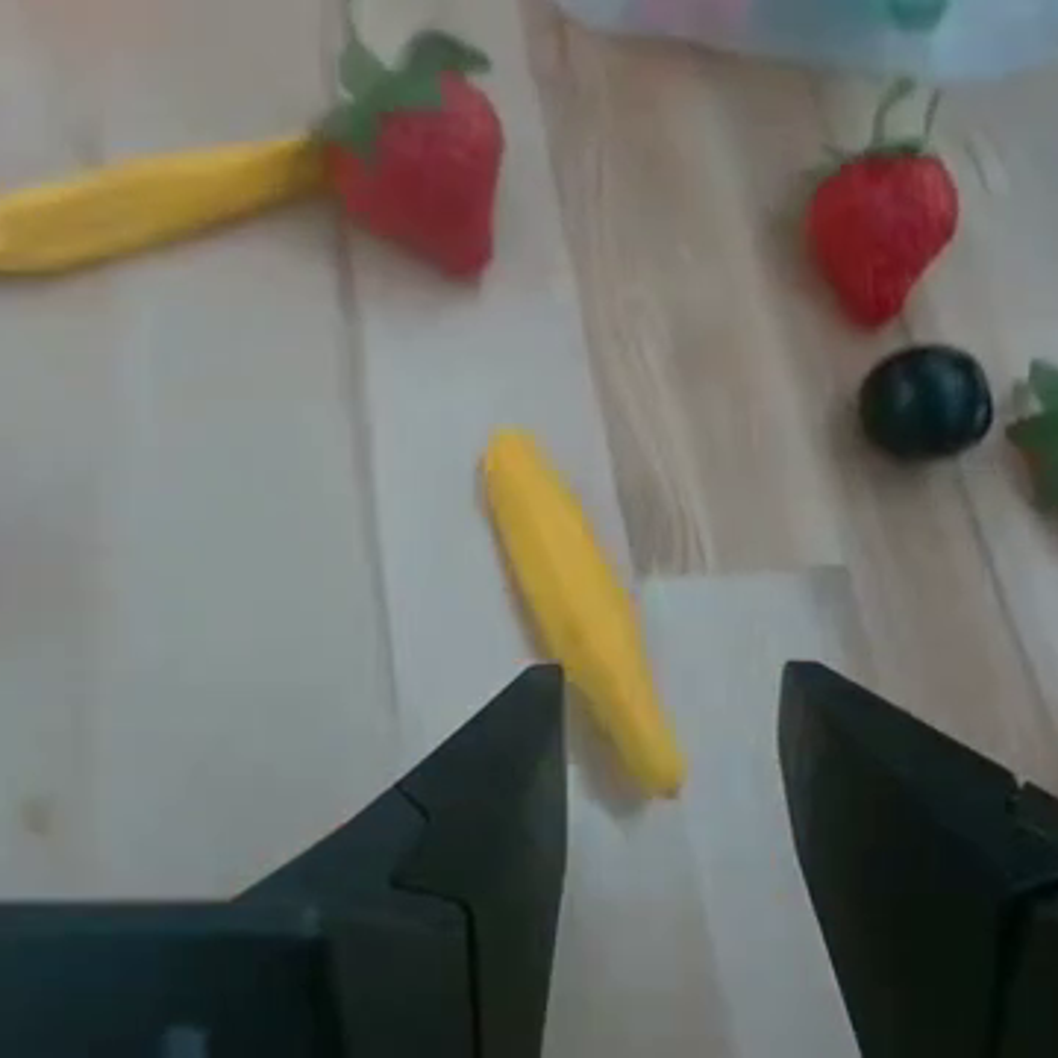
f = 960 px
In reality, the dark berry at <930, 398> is 25 mm wide.
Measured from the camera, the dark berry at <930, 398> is 184 mm away.
